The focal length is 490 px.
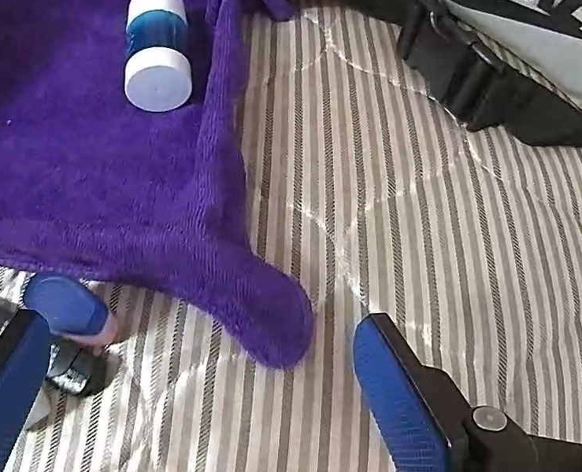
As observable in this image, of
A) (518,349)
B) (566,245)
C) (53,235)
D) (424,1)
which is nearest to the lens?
(53,235)

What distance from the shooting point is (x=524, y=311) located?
21.1cm

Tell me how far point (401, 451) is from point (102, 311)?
0.128 m

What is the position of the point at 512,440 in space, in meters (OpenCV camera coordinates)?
(0.040, 0.036, 0.074)

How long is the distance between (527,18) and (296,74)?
149mm

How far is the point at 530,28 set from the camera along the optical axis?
0.248m

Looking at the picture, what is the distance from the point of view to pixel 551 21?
0.234 m

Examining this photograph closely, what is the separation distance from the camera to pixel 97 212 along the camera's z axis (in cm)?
22.2

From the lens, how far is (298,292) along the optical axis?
191 mm

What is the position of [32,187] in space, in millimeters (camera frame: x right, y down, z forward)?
(-135, -24, 228)

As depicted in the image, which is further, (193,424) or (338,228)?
(338,228)

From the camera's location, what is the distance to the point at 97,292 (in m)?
0.207

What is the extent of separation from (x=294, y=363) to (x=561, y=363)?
12.9cm

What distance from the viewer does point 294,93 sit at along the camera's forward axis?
10.57 inches

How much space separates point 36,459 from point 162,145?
0.546ft

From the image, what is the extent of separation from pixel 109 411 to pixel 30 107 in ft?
0.615

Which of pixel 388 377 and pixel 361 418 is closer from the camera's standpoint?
pixel 388 377

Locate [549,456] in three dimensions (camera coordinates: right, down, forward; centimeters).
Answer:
(4.9, 4.1, 7.4)

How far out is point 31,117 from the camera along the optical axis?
0.250 meters

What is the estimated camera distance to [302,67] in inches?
11.02

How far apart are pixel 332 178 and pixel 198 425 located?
13.4cm

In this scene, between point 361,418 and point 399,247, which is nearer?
point 361,418

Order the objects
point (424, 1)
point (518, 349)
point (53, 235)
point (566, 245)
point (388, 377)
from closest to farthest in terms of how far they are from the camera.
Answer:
point (388, 377)
point (53, 235)
point (518, 349)
point (566, 245)
point (424, 1)
